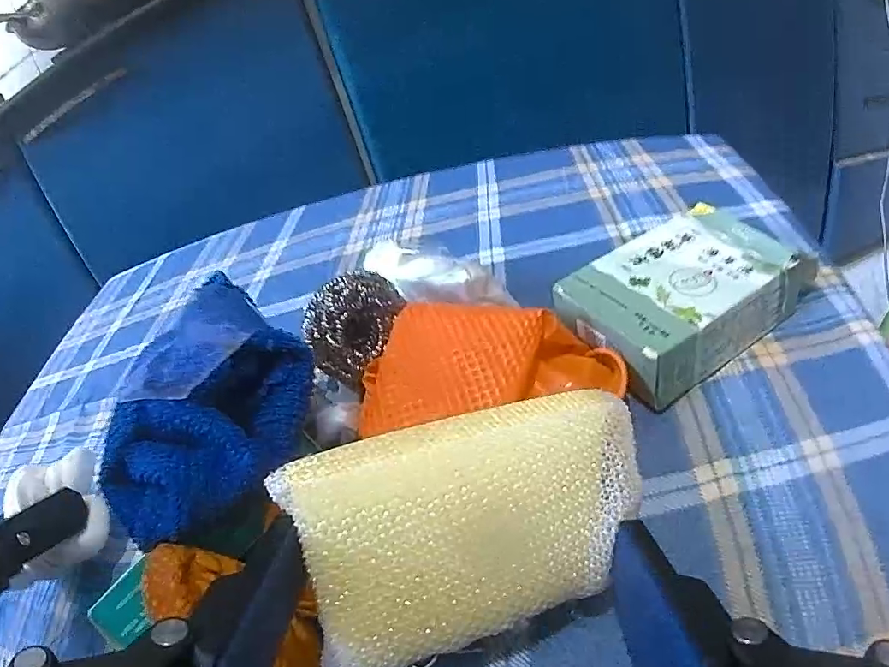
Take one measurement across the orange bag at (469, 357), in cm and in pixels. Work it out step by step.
Physical span ~ 7.2 cm
Edge pixels: (364, 374), (579, 340)
Span in the image = sqrt((579 - 364)**2 + (374 - 340)**2) = 218 px
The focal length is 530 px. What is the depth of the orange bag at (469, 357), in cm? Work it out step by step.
Distance = focal length * physical span / span in the image = 530 * 7.2 / 218 = 17.5 cm
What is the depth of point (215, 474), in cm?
13.0
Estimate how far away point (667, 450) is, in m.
0.16
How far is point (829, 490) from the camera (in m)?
0.13
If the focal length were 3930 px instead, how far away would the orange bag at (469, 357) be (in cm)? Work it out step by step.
Distance = focal length * physical span / span in the image = 3930 * 7.2 / 218 = 129.8 cm
